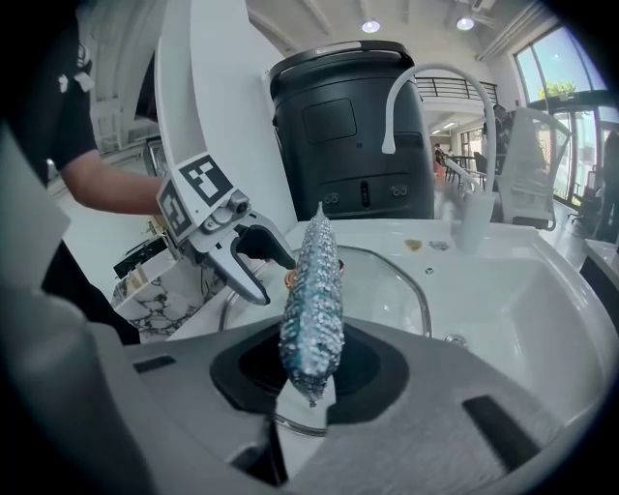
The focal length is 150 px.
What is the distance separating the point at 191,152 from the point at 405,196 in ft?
2.043

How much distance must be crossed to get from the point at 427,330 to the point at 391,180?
438 millimetres

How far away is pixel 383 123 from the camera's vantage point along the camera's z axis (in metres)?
0.343

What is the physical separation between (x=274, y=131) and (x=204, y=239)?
1.396 feet

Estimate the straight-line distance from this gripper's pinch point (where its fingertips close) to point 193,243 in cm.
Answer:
13.7

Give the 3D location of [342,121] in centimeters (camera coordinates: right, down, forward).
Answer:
(9.4, -37.1, 36.6)

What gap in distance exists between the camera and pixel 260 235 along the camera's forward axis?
0.223 metres

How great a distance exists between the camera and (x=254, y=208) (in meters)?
0.357

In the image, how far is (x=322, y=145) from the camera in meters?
0.421

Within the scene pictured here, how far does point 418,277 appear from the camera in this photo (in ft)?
0.724

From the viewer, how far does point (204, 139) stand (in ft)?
0.716

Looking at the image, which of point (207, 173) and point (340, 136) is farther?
point (340, 136)

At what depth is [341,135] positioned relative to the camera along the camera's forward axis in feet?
1.277

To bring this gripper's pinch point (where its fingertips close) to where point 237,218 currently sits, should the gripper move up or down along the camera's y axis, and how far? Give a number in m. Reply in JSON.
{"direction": "up", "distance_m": 0.085}

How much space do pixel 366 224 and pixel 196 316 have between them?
415 mm

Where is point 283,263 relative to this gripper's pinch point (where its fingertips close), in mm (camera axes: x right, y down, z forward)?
(-41, -18, 133)

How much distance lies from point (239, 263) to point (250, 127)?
1.210 feet

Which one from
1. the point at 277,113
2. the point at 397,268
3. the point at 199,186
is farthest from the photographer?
the point at 277,113

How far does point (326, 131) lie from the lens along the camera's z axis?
39.3 cm

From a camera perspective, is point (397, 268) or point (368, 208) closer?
point (397, 268)

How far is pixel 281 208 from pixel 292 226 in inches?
2.92

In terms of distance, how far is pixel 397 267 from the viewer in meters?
0.239

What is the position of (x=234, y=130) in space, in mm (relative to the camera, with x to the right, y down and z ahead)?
(-186, -269, 273)

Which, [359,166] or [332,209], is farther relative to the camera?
[332,209]

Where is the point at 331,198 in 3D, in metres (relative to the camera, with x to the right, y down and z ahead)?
(0.067, -0.155, 0.502)

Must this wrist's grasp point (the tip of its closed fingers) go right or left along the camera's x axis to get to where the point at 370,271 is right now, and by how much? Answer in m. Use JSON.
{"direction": "right", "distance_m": 0.120}

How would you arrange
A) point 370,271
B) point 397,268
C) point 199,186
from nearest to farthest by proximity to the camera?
point 199,186, point 397,268, point 370,271
